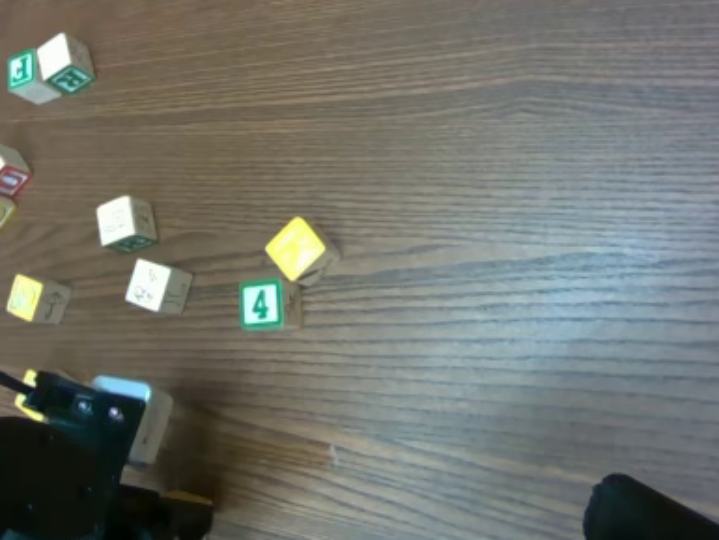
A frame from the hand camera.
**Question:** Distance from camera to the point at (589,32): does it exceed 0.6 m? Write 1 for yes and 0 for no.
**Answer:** 0

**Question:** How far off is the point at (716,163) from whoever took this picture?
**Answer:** About 0.336 m

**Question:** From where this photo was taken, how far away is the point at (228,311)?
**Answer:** About 0.412 m

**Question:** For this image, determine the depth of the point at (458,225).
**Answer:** About 0.372 m

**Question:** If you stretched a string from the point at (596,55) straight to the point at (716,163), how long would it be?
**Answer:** About 0.088 m

